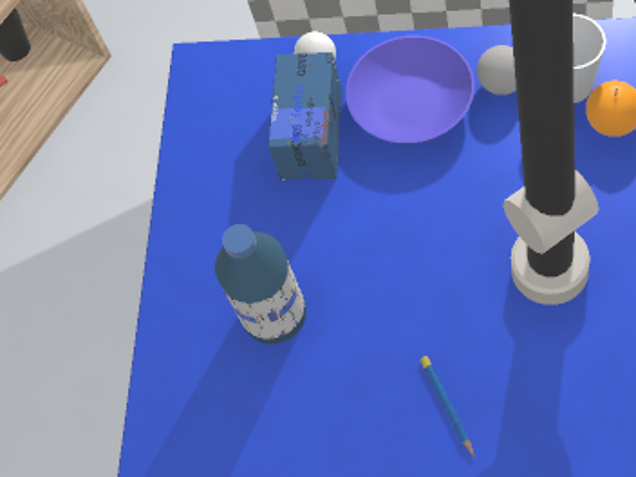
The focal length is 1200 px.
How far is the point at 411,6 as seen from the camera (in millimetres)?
1945

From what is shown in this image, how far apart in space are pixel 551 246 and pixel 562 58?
27.0 cm

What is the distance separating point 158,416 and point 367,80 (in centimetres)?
44.7

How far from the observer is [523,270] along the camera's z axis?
122.5cm

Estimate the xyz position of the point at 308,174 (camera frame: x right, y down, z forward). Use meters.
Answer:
(-0.011, -0.072, 1.346)

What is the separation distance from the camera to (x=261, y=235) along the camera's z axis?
1173mm

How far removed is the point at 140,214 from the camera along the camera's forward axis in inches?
91.04

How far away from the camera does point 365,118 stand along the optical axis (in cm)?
136.3

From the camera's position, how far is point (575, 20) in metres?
1.303

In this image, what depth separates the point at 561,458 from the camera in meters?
1.168

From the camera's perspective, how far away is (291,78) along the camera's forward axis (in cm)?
133.4

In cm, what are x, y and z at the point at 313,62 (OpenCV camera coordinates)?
(-0.5, -19.8, 133.9)

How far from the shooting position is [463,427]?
1191mm

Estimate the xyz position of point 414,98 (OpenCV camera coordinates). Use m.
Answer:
(0.112, -0.162, 1.379)
